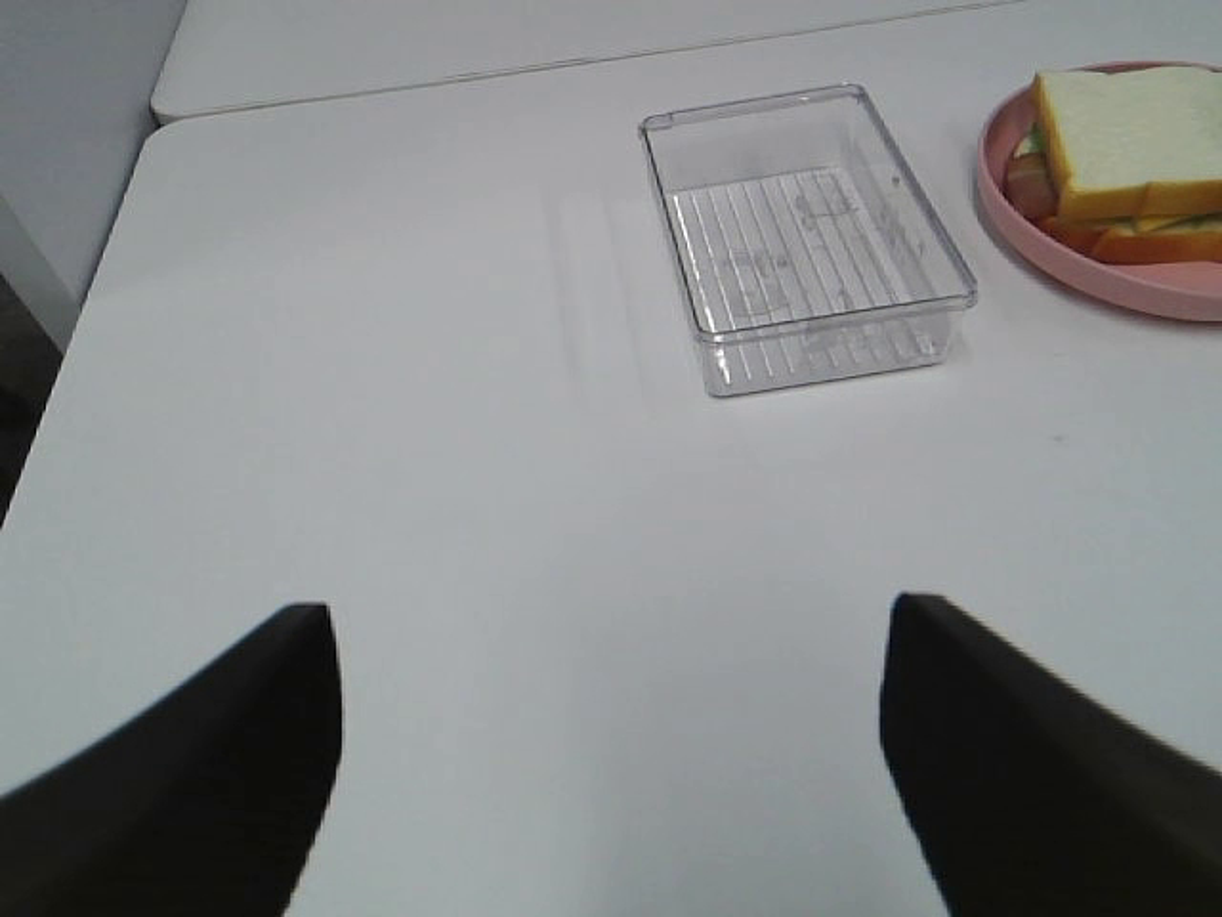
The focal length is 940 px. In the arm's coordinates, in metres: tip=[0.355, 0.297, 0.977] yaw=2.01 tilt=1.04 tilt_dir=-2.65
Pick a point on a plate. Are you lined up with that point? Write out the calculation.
Plate: at (1173, 291)
Spot straight below the gripper: below the image
Gap right in the image ≈ 0.260 m
Gap up in the image ≈ 0.283 m
Image right, in the arm's axes = (cos(yaw), sin(yaw)) = (cos(2.01), sin(2.01)) = (-0.425, 0.905)
Image up, in the arm's axes = (-sin(yaw), cos(yaw)) = (-0.905, -0.425)
Move = gap right · image right + gap up · image up = 0.260 · (-0.425, 0.905) + 0.283 · (-0.905, -0.425) = (-0.367, 0.115) m
New position = tip + move = (0.355, 0.297) + (-0.367, 0.115) = (-0.012, 0.412) m
Length of the move = √((-0.367)² + 0.115²) = 0.385 m
Lined up (within 0.02 m)? 0.385 ≥ 0.02, so no
